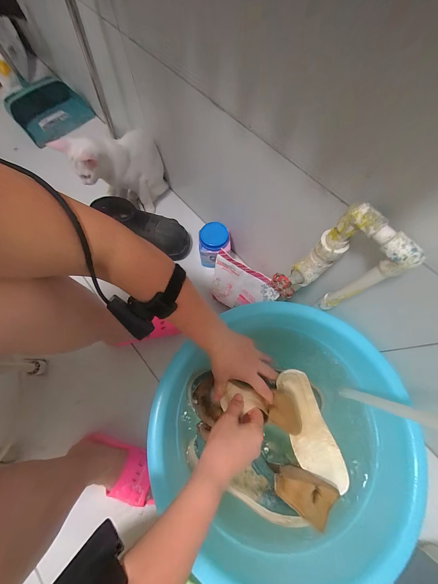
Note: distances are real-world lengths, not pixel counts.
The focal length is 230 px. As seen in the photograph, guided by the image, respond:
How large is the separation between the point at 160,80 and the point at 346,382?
693mm

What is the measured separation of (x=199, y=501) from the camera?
0.824 ft

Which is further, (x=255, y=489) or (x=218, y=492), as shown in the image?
(x=255, y=489)

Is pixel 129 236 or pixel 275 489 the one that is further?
pixel 275 489

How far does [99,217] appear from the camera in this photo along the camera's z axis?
0.25 m

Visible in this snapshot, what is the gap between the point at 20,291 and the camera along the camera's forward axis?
0.735 ft

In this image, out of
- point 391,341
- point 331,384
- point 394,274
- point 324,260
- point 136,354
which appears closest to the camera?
point 394,274

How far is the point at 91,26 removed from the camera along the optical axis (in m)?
0.48

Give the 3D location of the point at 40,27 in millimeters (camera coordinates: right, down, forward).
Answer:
(-514, -761, 659)

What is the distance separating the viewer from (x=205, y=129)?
18.85 inches

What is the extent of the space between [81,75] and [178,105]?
1.552 feet

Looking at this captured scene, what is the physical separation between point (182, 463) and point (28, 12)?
120.5 cm

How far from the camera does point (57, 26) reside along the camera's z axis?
1.828 feet

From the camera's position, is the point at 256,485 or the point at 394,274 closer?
the point at 394,274

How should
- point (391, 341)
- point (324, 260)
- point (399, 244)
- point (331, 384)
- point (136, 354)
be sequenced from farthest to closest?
point (136, 354) → point (331, 384) → point (391, 341) → point (324, 260) → point (399, 244)

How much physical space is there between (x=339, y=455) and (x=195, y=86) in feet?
2.30

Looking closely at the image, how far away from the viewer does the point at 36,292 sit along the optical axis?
0.24 metres

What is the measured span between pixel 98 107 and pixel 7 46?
1.125 ft

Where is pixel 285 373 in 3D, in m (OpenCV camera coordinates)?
(0.123, 0.151, 0.425)

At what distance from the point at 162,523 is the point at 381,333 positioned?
42.0 centimetres

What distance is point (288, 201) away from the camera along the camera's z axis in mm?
503

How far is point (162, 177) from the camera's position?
713mm

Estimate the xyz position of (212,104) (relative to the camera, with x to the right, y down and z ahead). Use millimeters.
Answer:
(-10, -314, 383)
